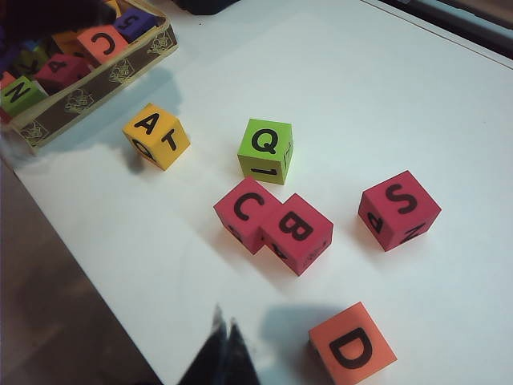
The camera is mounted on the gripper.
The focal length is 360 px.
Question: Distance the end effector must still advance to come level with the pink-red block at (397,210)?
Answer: Approx. 0.223m.

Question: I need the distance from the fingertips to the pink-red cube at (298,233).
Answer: It measures 0.253m.

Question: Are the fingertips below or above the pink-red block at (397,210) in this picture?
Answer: In the picture, the fingertips are below the pink-red block at (397,210).

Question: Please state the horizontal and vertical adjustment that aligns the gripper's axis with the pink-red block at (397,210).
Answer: Go 0.132m to the right and 0.112m down.

